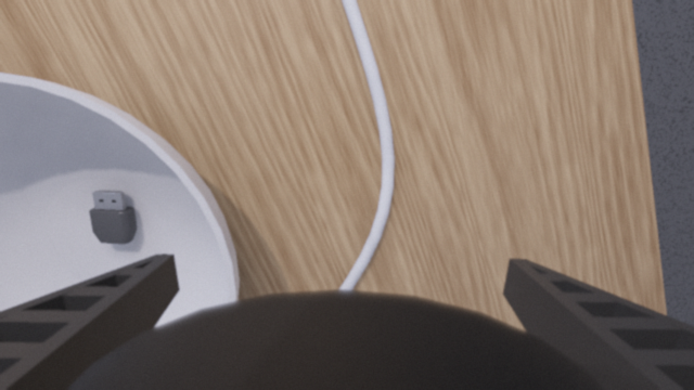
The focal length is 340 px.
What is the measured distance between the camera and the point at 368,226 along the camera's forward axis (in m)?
0.185

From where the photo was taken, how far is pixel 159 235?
0.181 m

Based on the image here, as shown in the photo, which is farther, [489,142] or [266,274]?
[266,274]

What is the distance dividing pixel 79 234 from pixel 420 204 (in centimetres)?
18.3

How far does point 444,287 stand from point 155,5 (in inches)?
8.05

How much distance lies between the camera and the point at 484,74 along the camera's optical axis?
0.533 ft

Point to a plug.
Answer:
(112, 218)

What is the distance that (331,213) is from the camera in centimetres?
18.3

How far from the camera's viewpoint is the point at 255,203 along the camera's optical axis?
181 millimetres

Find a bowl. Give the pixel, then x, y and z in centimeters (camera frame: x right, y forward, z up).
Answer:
[61, 186], at (-14.6, 17.3, 0.4)

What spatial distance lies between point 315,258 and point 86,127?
126 millimetres

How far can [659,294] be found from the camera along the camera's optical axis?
0.198 meters

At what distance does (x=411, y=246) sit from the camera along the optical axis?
18.8 cm

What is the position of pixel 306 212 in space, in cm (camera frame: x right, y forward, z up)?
(-2.2, 18.2, -1.0)

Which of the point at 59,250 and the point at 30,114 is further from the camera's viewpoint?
the point at 59,250

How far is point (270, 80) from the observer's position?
0.534ft

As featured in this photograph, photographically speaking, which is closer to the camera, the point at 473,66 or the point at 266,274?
the point at 473,66

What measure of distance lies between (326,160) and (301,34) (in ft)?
0.199

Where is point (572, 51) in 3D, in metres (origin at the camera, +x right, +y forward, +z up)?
(0.106, 0.160, 0.068)
